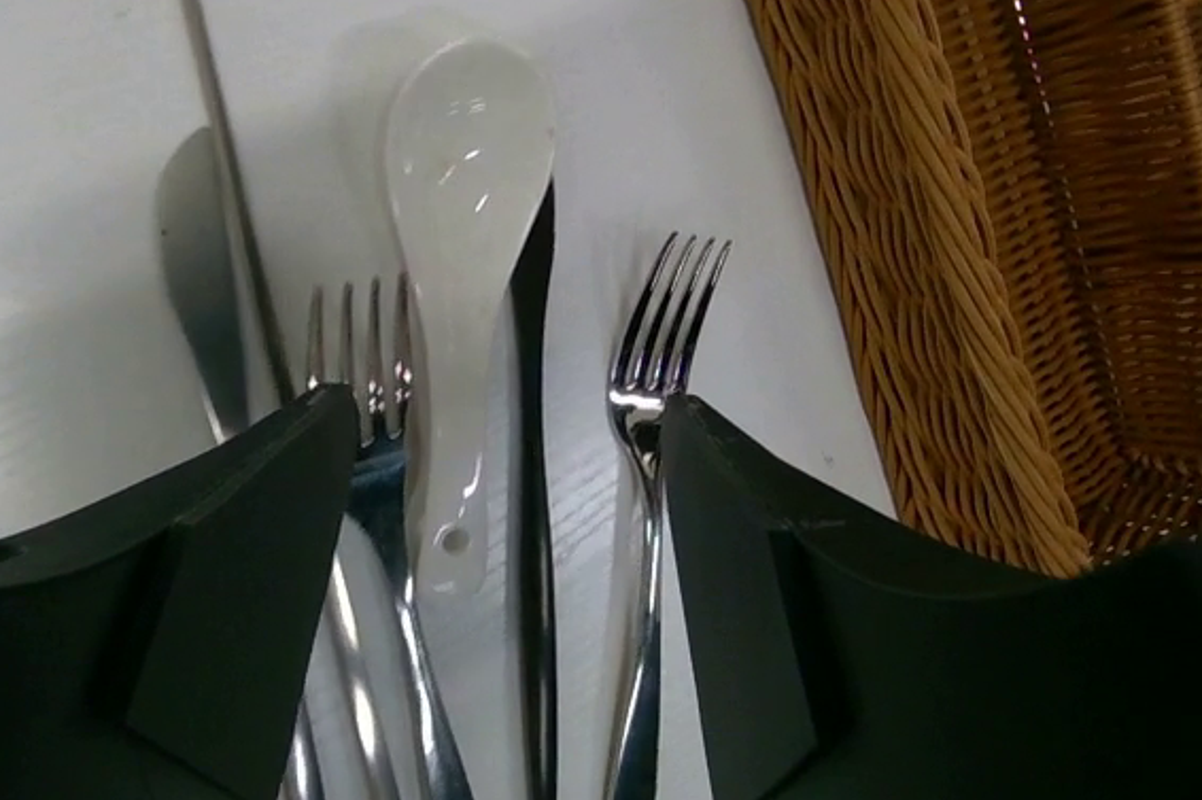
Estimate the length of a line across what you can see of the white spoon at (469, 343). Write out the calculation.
Real size: about 13.6 cm
Endpoints: (469, 39), (469, 593)
Size in the image = 593 - 39 = 554 px
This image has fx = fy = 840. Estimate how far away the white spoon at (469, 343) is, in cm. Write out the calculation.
Distance = focal length * real size / size in the image = 840 * 13.6 / 554 = 20.6 cm
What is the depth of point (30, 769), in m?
0.062
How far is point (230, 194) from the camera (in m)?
0.187
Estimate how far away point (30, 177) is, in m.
0.169
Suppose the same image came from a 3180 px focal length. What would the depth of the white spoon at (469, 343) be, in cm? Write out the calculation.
Distance = focal length * real size / size in the image = 3180 * 13.6 / 554 = 78.1 cm
